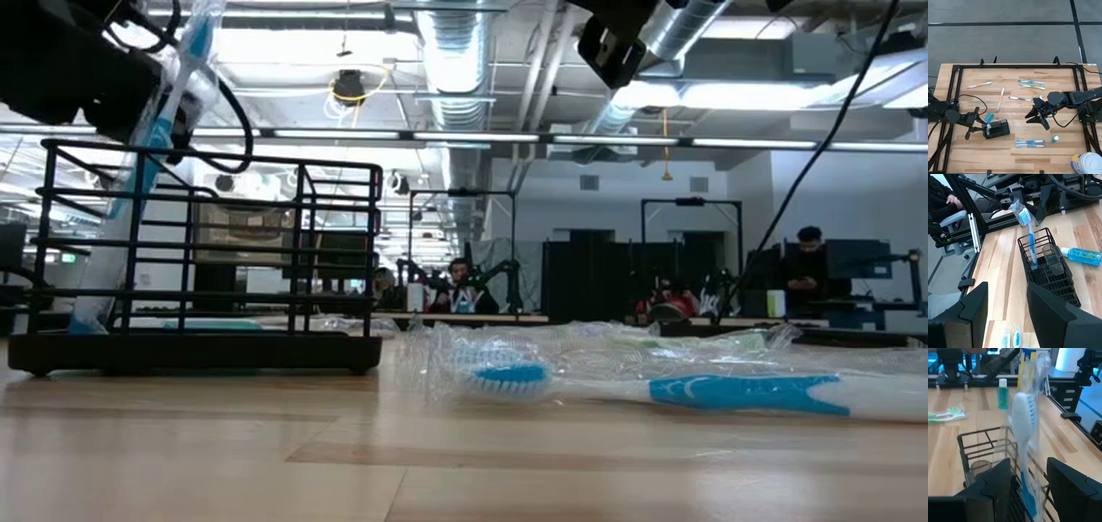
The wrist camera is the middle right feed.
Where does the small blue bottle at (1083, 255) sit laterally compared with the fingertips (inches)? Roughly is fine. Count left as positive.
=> -8
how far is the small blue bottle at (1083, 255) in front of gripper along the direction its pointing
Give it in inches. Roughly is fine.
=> 10
